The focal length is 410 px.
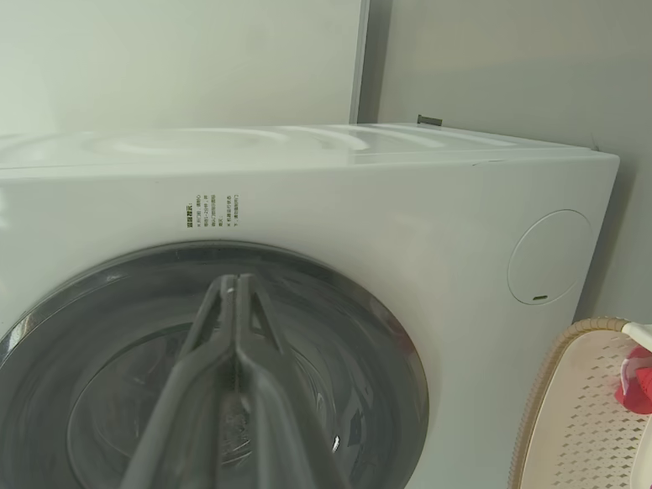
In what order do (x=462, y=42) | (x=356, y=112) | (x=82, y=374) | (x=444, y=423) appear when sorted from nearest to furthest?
1. (x=82, y=374)
2. (x=444, y=423)
3. (x=462, y=42)
4. (x=356, y=112)

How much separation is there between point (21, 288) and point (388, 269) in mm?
355

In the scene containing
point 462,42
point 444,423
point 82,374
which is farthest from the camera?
point 462,42

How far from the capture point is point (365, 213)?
16.33 inches

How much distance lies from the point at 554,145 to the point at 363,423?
41.4 cm

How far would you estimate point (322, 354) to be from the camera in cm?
43.9

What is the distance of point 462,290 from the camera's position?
1.569ft

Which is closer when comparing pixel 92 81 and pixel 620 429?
pixel 620 429

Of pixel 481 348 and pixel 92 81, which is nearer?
pixel 481 348

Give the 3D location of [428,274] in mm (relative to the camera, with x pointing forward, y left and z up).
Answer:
(458, -106, -32)

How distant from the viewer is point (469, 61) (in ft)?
2.573

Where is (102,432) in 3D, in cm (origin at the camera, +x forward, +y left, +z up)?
(43.3, 26.0, -22.0)

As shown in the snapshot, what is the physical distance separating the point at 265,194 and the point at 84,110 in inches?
29.15

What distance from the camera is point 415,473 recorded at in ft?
1.808

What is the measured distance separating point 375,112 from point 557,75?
0.579 metres

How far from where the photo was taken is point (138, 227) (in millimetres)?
352

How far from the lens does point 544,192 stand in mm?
473

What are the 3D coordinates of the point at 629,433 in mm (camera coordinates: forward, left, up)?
(467, -318, -200)

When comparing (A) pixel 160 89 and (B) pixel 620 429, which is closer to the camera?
(B) pixel 620 429

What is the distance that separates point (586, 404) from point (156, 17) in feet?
3.234

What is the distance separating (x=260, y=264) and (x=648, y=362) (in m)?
0.380

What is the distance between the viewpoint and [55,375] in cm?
36.2

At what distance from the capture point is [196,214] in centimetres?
36.5
